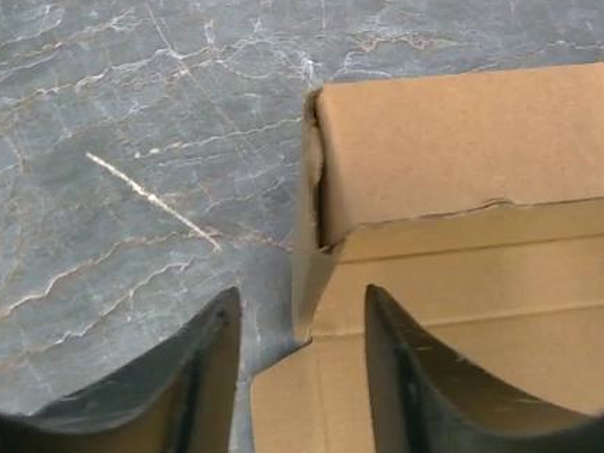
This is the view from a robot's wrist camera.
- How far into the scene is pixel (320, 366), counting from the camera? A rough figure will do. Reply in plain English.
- Its depth is about 22 centimeters.
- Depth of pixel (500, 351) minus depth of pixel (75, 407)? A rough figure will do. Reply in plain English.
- Pixel (500, 351) is 15 centimeters farther back.
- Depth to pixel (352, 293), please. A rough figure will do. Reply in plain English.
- Looks like 22 centimeters.
